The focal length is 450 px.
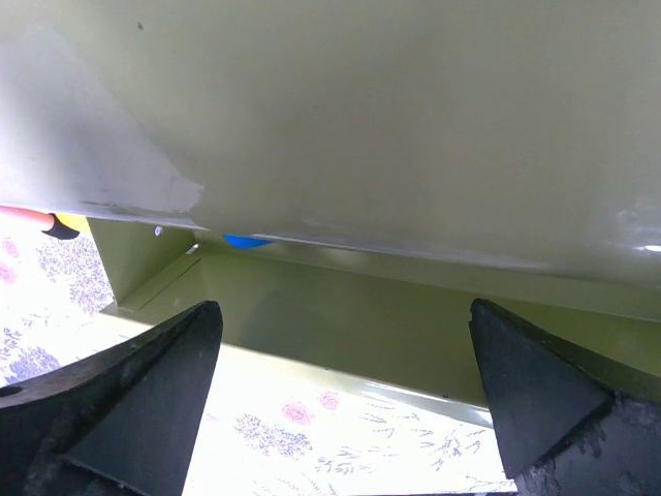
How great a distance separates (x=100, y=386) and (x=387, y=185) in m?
0.063

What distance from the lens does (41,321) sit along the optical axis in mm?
474

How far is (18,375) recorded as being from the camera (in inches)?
21.78

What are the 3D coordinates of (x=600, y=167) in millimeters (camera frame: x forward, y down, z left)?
(67, -12, -42)

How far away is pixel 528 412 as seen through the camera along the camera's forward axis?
3.89 inches

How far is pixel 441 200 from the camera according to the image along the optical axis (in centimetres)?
8.1

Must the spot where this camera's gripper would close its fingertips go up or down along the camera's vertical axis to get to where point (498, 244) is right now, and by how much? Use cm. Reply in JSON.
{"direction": "up", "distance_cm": 2.1}

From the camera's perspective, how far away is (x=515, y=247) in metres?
0.081

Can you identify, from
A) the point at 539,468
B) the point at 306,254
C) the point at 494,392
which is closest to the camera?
the point at 539,468

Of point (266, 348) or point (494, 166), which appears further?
point (266, 348)

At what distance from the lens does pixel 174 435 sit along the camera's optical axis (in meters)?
0.109

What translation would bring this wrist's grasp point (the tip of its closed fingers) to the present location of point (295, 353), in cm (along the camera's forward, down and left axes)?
(0.8, 1.7, 1.7)

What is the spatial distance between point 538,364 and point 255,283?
0.391 ft

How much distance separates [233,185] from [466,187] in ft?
0.153

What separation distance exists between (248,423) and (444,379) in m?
0.328

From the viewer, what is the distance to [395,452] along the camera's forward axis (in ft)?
1.212

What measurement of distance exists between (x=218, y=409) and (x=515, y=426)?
1.240 feet

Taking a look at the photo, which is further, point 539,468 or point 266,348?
point 266,348

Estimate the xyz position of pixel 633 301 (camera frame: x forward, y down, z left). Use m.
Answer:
(0.156, 0.019, -0.109)

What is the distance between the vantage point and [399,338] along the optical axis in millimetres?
159

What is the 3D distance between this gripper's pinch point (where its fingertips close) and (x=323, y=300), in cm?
2.8

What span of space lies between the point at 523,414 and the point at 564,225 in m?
0.051

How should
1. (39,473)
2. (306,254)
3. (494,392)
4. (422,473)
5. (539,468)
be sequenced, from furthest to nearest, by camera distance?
(422,473) → (306,254) → (494,392) → (539,468) → (39,473)

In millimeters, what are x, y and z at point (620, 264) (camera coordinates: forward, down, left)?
(75, 3, -50)

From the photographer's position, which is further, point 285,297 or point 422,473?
point 422,473

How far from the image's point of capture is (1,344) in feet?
1.746

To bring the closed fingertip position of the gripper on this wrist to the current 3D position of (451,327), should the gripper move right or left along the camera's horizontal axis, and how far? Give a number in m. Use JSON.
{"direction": "right", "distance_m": 0.040}
